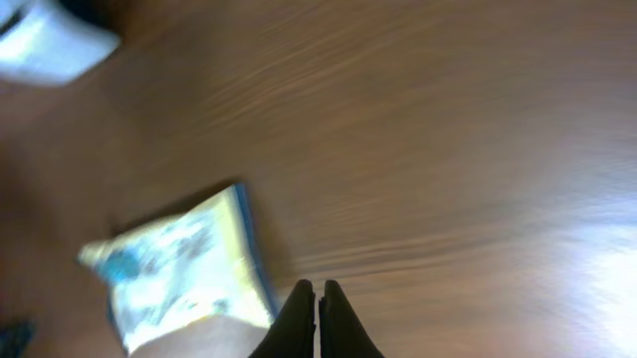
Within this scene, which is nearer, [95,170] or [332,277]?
[332,277]

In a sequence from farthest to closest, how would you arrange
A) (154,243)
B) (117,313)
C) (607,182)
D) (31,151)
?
(31,151), (117,313), (154,243), (607,182)

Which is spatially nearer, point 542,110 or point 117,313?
point 542,110

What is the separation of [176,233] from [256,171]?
3.98 inches

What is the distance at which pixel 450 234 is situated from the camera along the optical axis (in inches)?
10.14

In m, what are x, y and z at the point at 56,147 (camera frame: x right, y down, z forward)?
(-0.303, -0.035, 0.373)

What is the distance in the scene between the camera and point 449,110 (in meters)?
0.235

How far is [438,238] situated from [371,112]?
0.115 m

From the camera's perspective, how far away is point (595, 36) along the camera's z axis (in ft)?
0.655

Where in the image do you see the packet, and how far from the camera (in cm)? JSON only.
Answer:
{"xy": [178, 264], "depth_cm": 31.4}

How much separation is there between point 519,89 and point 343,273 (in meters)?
0.203

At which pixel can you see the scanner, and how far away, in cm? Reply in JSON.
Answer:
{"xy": [49, 41], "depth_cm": 26.3}

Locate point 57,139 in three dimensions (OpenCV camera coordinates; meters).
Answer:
(-0.299, -0.044, 0.370)

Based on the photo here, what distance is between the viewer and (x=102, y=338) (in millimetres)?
437

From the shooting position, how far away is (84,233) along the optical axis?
396 mm

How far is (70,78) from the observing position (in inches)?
13.06

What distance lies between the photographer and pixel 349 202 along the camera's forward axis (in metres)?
0.277

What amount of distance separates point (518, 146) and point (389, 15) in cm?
13.1

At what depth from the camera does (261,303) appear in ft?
1.016
